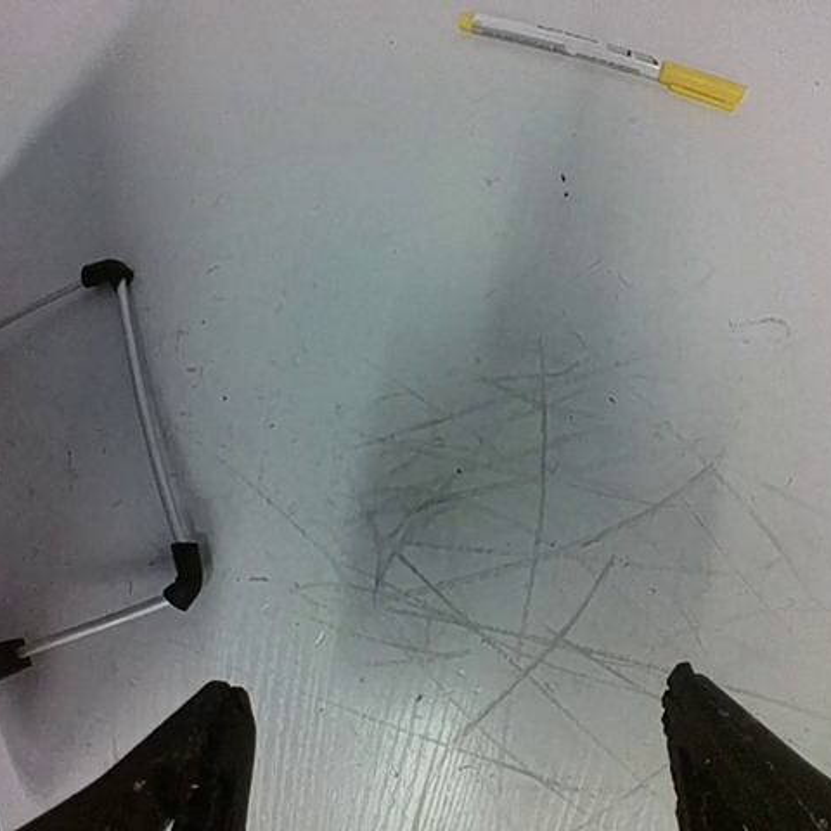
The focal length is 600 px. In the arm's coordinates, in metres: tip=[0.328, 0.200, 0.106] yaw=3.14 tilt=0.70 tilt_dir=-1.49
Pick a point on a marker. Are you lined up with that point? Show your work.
Marker: pixel (721, 94)
Where the gripper would land if it went straight down: (481, 634)
Offset right in the picture ≈ 0.119 m
Offset up in the picture ≈ 0.228 m
Picture right, in the arm's axes = (cos(yaw), sin(yaw)) = (cos(3.14), sin(3.14)) = (-1.000, 0.002)
Picture up, in the arm's axes = (-sin(yaw), cos(yaw)) = (-0.002, -1.000)
Move = offset right * picture right + offset up * picture up = 0.119 * (-1.000, 0.002) + 0.228 * (-0.002, -1.000) = (-0.119, -0.228) m
Goal = tip + move = (0.328, 0.200) + (-0.119, -0.228) = (0.209, -0.028) m
Length of the move = sqrt((-0.119)^2 + (-0.228)^2) = 0.257 m
Lined up (within 0.02 m)? 0.257 >= 0.02, so no
